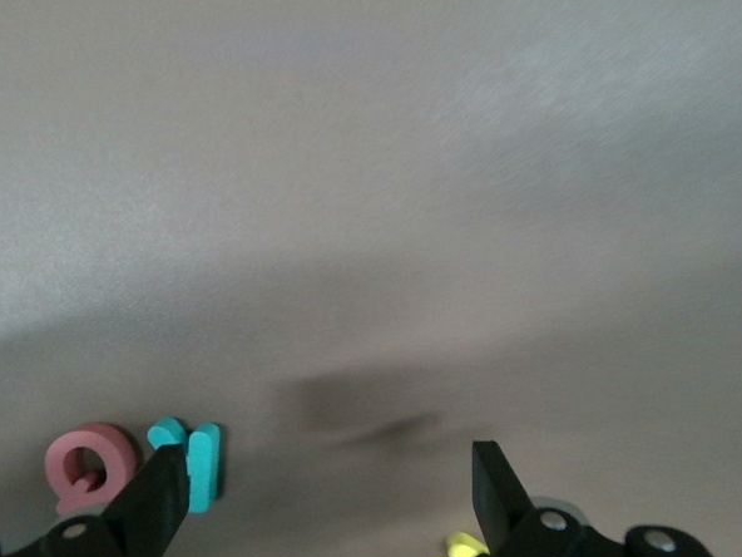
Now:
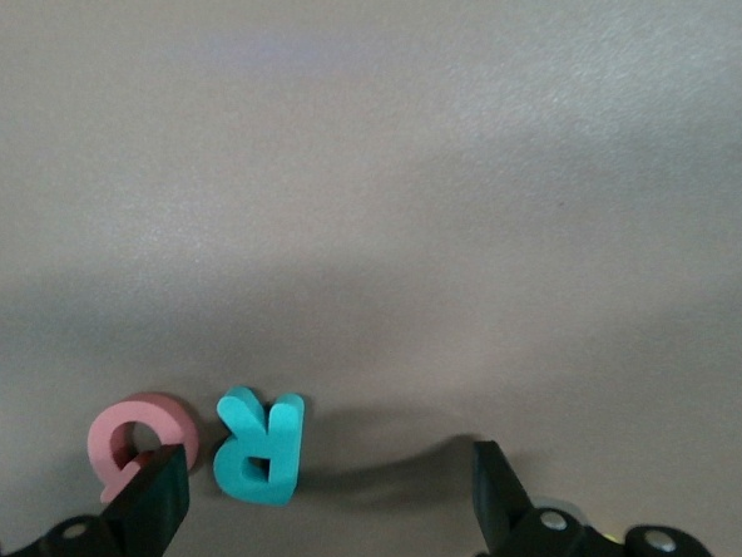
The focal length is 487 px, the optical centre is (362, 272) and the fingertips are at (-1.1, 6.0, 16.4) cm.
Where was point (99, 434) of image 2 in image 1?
[54, 456]
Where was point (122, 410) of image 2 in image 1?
[73, 438]
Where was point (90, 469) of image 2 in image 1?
[47, 485]
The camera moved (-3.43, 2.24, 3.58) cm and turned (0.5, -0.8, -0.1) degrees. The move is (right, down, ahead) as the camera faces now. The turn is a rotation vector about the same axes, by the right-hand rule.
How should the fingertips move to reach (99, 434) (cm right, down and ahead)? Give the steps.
Match in image 1: (54, 456)
Lens distortion: small
Corrected for the turn = (54, 456) rotated by (-0.5, 0.8, 0.1) degrees = (62, 459)
Shift in x = 62 - 99 = -37 px
Pixels from centre = 62 - 362 = -300 px
Depth = (focal length · move right - pixels from centre · move ahead) / shift = (487 · (-3.43) - (-300) · 3.58) / (-37) = (-1670.41 - (-1074)) / (-37) = -596.41 / (-37) = 16.1 cm
Right of the camera ≈ -8.8 cm
Down from the camera ≈ 5.4 cm
Offset = (right, down, depth) - fingertips = (-8.8, 5.4, 16.1) - (-1.1, 6.0, 16.4) = (-7.7, -0.6, -0.3) cm
Between the fingers? no
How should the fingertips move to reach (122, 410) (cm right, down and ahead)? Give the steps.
Match in image 1: (73, 438)
Lens distortion: small
Corrected for the turn = (73, 438) rotated by (-0.5, 0.8, 0.1) degrees = (81, 441)
Shift in x = 81 - 122 = -41 px
Pixels from centre = 81 - 362 = -281 px
Depth = (focal length · move right - pixels from centre · move ahead) / shift = (487 · (-3.43) - (-281) · 3.58) / (-41) = (-1670.41 - (-1005.98)) / (-41) = -664.43 / (-41) = 16.2 cm
Right of the camera = (x - centre x) · depth / focal length = (122 - 362) · 16.2 / 487 = -8.0 cm
Down from the camera = (y - centre y) · depth / focal length = (410 - 272) · 16.2 / 487 = 4.6 cm
Offset = (right, down, depth) - fingertips = (-8.0, 4.6, 16.2) - (-1.1, 6.0, 16.4) = (-6.9, -1.4, -0.2) cm
Between the fingers? no
